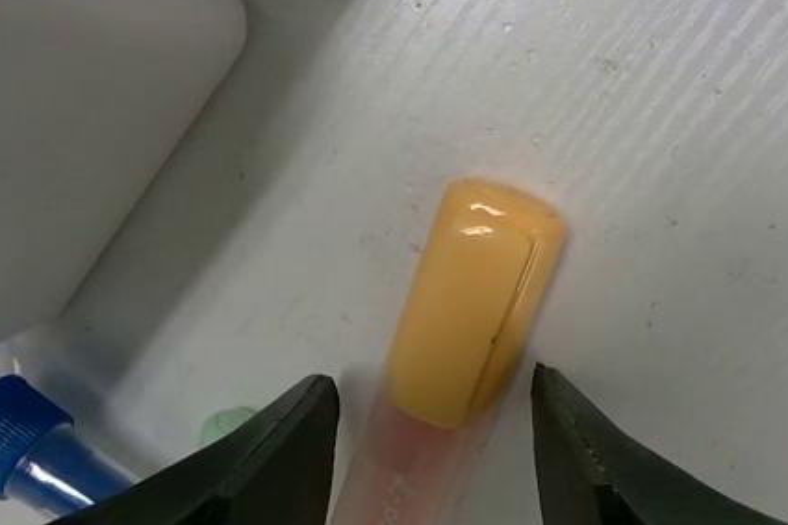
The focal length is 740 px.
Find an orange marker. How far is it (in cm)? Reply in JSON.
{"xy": [486, 264], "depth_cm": 13.4}
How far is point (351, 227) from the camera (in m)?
0.147
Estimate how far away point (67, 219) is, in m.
0.129
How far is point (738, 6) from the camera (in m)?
0.123
